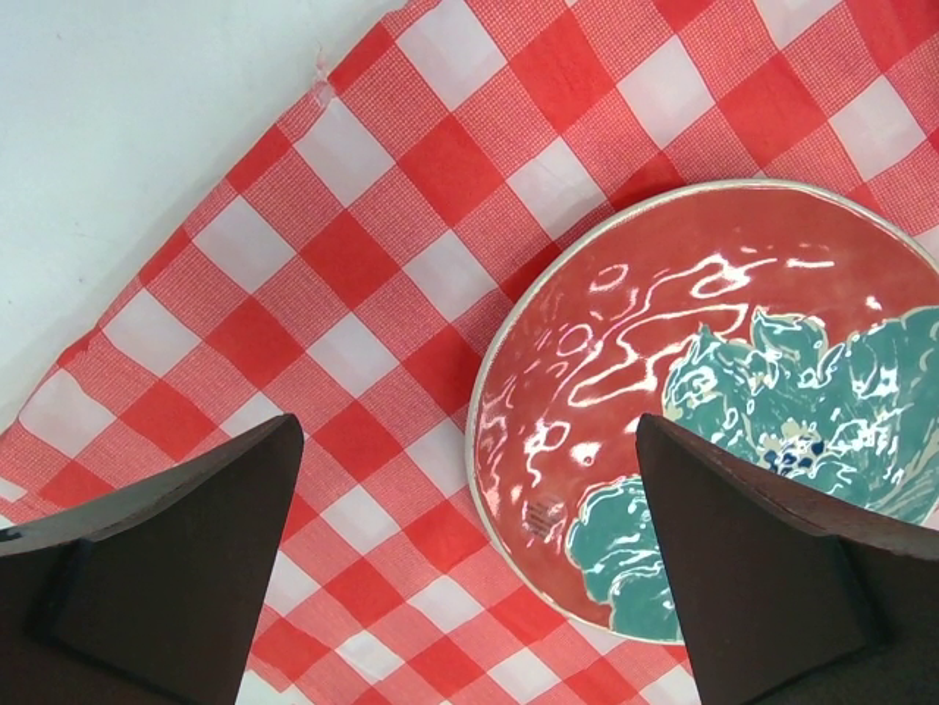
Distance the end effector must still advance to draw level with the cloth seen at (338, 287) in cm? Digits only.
9.8
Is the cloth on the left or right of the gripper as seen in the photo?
left
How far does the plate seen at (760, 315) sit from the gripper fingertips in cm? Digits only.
16.2
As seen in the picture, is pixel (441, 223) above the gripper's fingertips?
yes
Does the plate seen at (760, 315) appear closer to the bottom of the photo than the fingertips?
no
